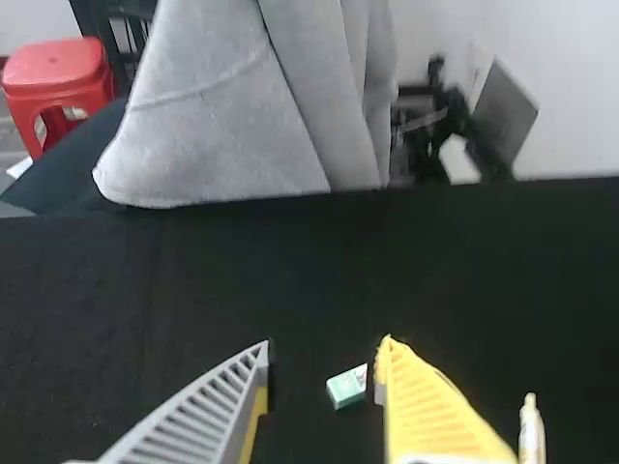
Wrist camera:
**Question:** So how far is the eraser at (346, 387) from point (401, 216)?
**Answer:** That's roughly 152 mm.

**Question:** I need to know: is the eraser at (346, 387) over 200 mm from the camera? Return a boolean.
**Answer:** True

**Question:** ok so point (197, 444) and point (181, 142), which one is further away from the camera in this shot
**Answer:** Point (181, 142) lies farther out.

